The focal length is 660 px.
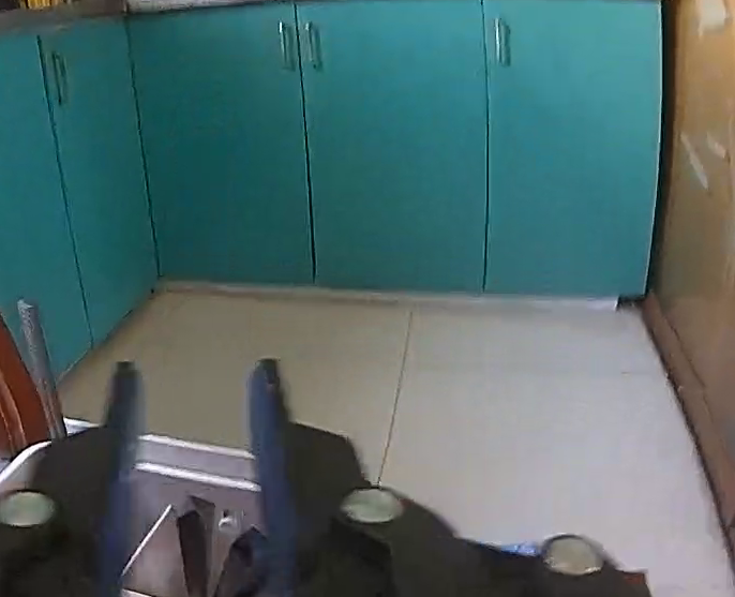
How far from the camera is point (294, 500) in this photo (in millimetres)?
96

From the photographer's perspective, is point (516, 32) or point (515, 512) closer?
point (515, 512)

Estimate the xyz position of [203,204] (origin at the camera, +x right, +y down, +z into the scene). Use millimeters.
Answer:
(-413, -238, 1619)

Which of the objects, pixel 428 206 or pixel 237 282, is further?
pixel 237 282

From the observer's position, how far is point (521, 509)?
1.05 metres

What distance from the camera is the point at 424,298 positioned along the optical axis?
1.67 metres

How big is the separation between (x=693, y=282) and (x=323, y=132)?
2.978ft

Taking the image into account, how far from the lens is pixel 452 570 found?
83 millimetres

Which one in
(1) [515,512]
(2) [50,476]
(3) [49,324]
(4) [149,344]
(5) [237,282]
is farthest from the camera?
(5) [237,282]

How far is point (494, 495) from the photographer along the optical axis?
108.5 centimetres

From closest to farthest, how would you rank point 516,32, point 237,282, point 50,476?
point 50,476 → point 516,32 → point 237,282

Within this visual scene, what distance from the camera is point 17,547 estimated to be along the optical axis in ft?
0.24

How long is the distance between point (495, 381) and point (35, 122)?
3.506 ft

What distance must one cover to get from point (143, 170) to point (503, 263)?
3.050 ft

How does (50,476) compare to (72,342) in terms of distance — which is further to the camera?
(72,342)

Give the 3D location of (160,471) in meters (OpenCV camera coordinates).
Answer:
(-0.091, 0.080, 0.284)

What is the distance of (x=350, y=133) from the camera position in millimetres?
1499

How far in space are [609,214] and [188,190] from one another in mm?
1046

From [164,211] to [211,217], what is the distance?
129 mm

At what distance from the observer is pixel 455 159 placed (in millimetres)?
1495

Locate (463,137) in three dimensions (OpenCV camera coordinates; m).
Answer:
(0.227, -0.356, 1.470)

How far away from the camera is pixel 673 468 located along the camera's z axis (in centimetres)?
110.2

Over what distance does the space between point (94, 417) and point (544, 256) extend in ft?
3.55
